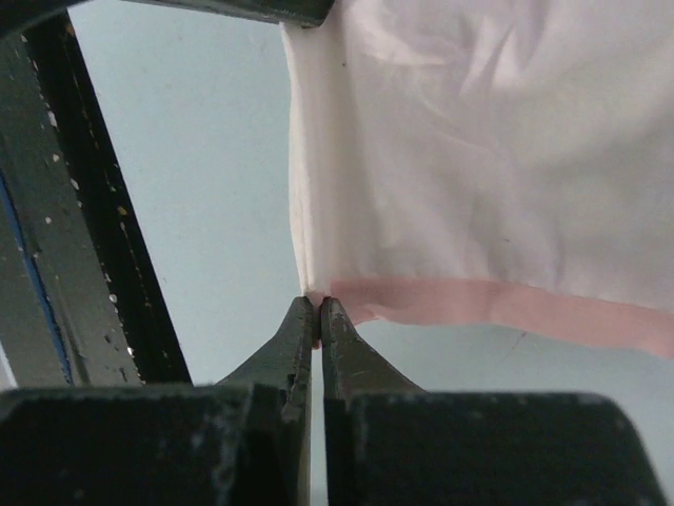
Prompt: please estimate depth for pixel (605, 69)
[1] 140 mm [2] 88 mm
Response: [1]

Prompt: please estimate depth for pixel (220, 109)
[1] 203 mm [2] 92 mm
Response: [1]

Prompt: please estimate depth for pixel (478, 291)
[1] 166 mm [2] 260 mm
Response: [1]

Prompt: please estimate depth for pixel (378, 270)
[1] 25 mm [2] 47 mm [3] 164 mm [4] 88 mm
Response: [3]

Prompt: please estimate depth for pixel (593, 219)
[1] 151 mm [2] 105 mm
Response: [1]

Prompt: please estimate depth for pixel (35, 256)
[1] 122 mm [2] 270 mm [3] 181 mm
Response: [2]

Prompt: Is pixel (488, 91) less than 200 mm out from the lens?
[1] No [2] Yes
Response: [2]

